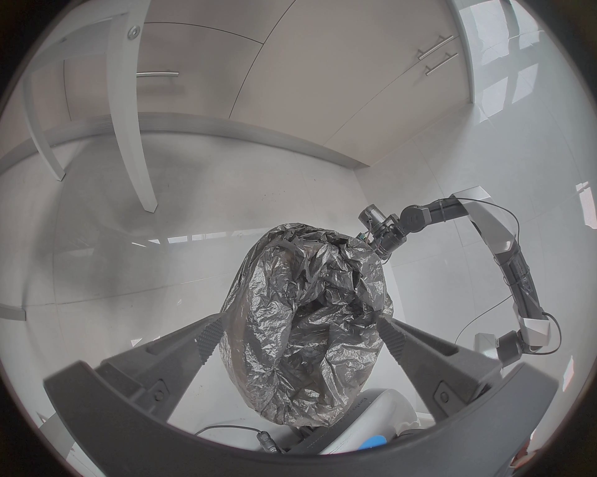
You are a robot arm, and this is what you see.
The nearer to the camera, of the spot at pixel column 258, row 272 and the spot at pixel column 431, row 177, is the spot at pixel column 258, row 272.
The nearer to the camera, of the spot at pixel column 386, row 336 and the spot at pixel column 180, row 323, is the spot at pixel column 386, row 336.
The nearer to the camera, of the spot at pixel column 321, row 91 and the spot at pixel column 393, row 124, is the spot at pixel column 321, row 91.
The camera is separated from the spot at pixel column 212, row 170 by 0.420 meters.
distance from the spot at pixel column 386, row 336 to the spot at pixel column 212, row 170 is roughly 0.527 meters
